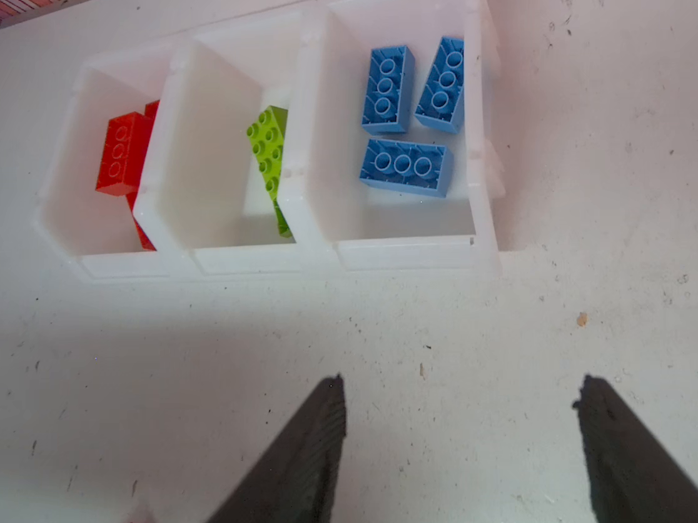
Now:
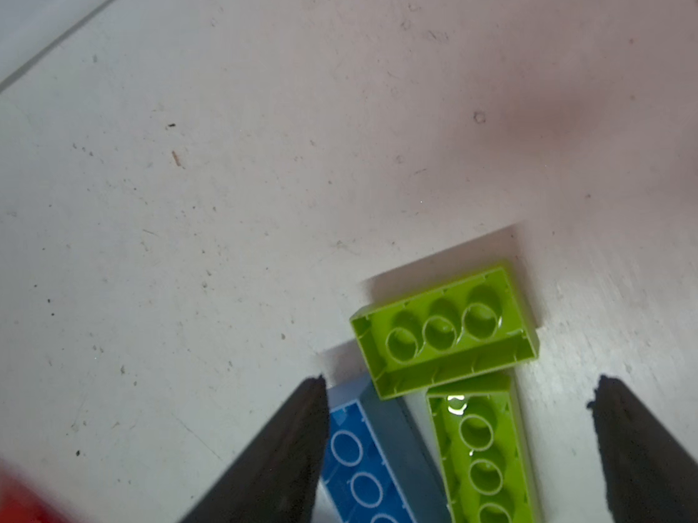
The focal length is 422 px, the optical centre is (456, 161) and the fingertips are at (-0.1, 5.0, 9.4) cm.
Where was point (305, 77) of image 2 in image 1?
[536, 372]
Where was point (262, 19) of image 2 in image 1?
[521, 320]
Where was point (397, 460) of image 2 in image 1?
out of view
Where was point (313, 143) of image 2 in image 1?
[525, 416]
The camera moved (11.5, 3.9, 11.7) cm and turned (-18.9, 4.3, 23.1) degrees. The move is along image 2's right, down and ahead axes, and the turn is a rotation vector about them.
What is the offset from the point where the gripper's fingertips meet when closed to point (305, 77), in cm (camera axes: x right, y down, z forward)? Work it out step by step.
In image 1: (536, 372)
Lens distortion: small
Without the rotation = (536, 372) rotated by (18.9, -4.3, -23.1) degrees = (541, 183)
Parallax in x = 541 - 305 = 236 px
Pixels from centre = 541 - 456 = 85 px
Depth = (focal length × move right - pixels from centre × move ahead) / parallax = (422 × 11.5 - 85 × 11.7) / 236 = (4853 - 994.5) / 236 = 3858.5 / 236 = 16.3 cm
Right of the camera ≈ -5.9 cm
Down from the camera ≈ -3.0 cm
Offset = (right, down, depth) - fingertips = (-5.9, -3.0, 16.3) - (-0.1, 5.0, 9.4) = (-5.8, -8.0, 6.9) cm
Would the fingertips close on that exact spot? no
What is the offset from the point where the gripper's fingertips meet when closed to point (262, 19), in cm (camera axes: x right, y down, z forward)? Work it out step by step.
In image 1: (521, 320)
Lens distortion: small
Without the rotation = (521, 320) rotated by (18.9, -4.3, -23.1) degrees = (513, 147)
Parallax in x = 513 - 262 = 251 px
Pixels from centre = 513 - 456 = 57 px
Depth = (focal length × move right - pixels from centre × move ahead) / parallax = (422 × 11.5 - 57 × 11.7) / 251 = (4853 - 666.9) / 251 = 4186.1 / 251 = 16.7 cm
Right of the camera ≈ -7.7 cm
Down from the camera ≈ -5.3 cm
Offset = (right, down, depth) - fingertips = (-7.7, -5.3, 16.7) - (-0.1, 5.0, 9.4) = (-7.6, -10.3, 7.3) cm
Would the fingertips close on that exact spot? no
